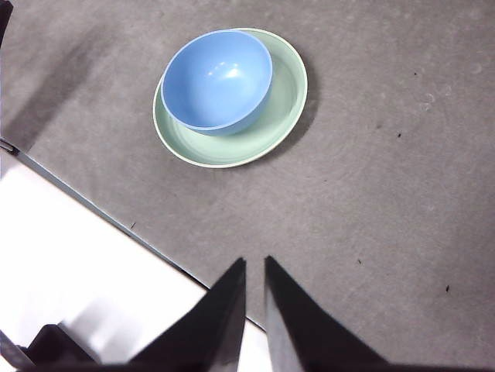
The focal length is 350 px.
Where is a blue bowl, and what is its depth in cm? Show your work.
Location: (217, 79)
Endpoints: (204, 133), (229, 30)
Apparent span = √((229 - 204)² + (133 - 30)²) = 106 px
Real span ≈ 13.1 cm
Depth = focal length · real span / apparent span = 350 · 13.1 / 106 = 43.3 cm
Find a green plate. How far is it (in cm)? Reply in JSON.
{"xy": [202, 150], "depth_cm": 43.4}
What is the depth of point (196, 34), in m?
0.510
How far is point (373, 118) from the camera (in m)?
0.402
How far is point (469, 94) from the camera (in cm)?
38.8
